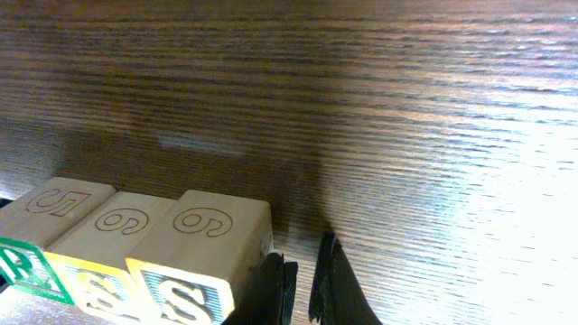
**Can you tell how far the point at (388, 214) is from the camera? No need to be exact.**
0.08 m

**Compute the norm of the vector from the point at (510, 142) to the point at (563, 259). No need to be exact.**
0.04 m

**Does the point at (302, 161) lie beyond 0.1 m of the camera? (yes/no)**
no

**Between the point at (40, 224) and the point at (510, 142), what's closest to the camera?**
the point at (510, 142)

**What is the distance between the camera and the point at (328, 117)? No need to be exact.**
0.07 m

